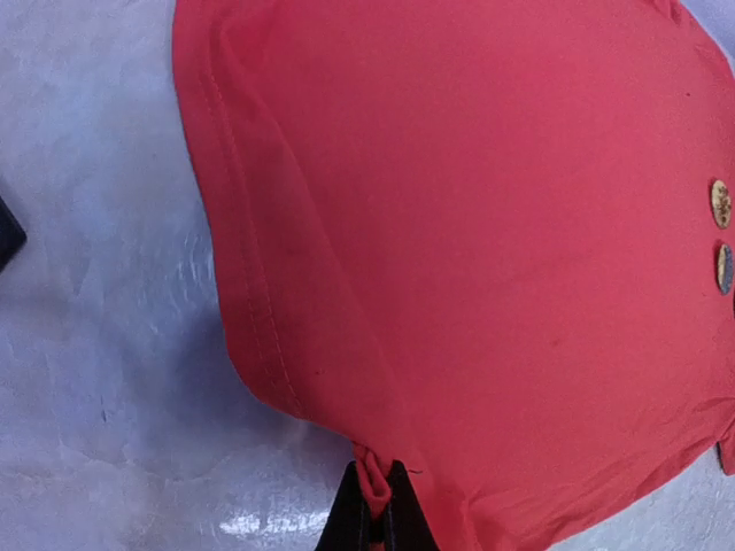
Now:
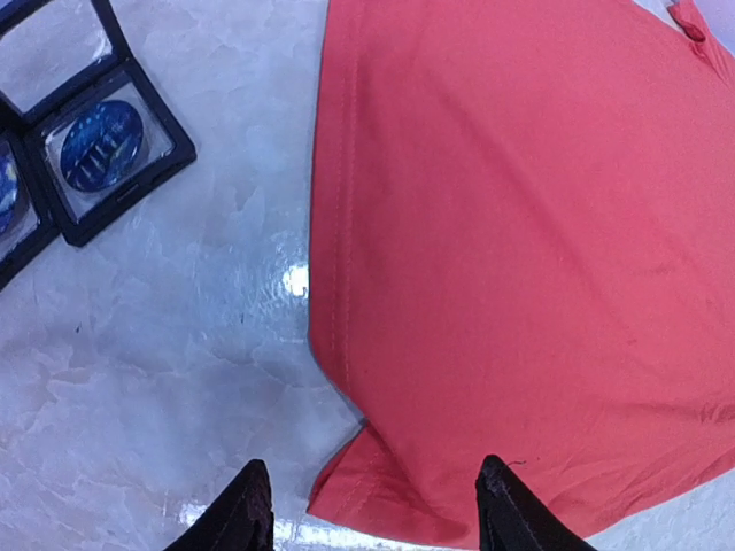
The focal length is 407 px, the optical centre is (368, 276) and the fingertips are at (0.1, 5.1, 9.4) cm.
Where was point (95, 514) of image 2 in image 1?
out of view
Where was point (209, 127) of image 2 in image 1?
[35, 195]
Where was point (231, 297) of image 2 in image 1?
[88, 394]
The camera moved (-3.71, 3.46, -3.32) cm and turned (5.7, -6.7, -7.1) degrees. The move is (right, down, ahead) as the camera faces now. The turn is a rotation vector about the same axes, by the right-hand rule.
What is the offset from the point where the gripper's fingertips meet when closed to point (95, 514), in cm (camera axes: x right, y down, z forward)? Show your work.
Match in image 1: out of view, so can't triangulate
Depth by eye ≈ 12.9 cm
Right of the camera ≈ -12.0 cm
Down from the camera ≈ 10.5 cm
Offset = (right, down, depth) − fingertips = (-12.0, 10.5, 12.9) − (0.1, 5.1, 9.4) = (-12.1, 5.4, 3.5) cm
Between the fingers? no
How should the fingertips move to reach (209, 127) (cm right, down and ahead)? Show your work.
Match in image 1: (35, 195)
Lens distortion: too large to triangulate
Depth by eye ≈ 16.8 cm
Right of the camera ≈ -7.3 cm
Down from the camera ≈ -6.8 cm
Offset = (right, down, depth) − fingertips = (-7.3, -6.8, 16.8) − (0.1, 5.1, 9.4) = (-7.4, -11.9, 7.4) cm
Between the fingers? no
